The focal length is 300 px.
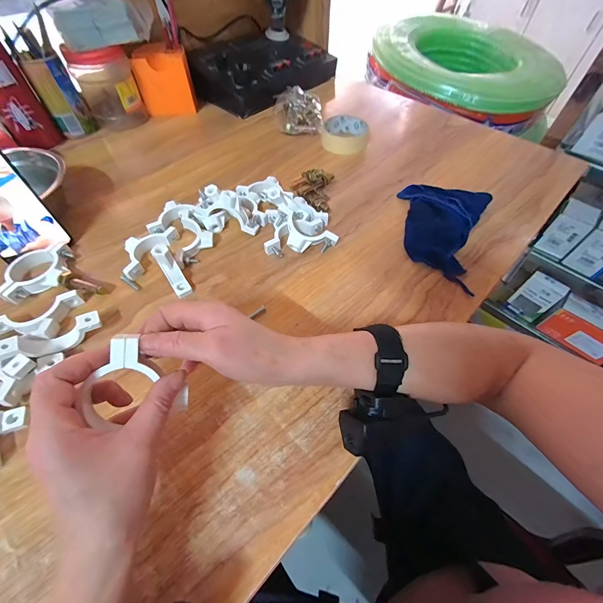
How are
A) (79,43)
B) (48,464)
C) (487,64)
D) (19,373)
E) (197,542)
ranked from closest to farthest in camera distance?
1. (48,464)
2. (197,542)
3. (19,373)
4. (79,43)
5. (487,64)

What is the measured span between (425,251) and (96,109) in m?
0.671

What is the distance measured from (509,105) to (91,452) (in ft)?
3.446

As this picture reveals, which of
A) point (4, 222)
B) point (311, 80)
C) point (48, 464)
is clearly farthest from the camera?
point (311, 80)

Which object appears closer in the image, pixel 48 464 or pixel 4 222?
pixel 48 464

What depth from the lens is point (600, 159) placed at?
1.815 feet

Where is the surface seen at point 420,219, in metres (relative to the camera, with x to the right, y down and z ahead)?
(0.163, -0.112, 0.408)

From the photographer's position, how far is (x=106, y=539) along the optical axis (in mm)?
159

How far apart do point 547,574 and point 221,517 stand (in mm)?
489

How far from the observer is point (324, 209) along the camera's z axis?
0.430m

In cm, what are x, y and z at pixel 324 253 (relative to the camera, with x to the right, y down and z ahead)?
(3.1, -6.4, 39.6)

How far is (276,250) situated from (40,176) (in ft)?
1.197

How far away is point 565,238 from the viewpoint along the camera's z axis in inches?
25.78

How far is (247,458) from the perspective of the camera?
0.857 feet

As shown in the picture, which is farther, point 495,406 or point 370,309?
point 370,309

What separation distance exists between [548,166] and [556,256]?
0.272 m

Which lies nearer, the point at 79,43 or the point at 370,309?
the point at 370,309

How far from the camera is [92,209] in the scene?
452 millimetres

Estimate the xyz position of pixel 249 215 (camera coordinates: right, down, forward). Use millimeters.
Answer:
(-73, -122, 420)

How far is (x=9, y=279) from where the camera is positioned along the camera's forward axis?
13.82 inches

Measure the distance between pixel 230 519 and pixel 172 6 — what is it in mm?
883

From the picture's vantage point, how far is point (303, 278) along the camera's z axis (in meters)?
0.375

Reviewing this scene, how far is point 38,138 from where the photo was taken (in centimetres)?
52.5
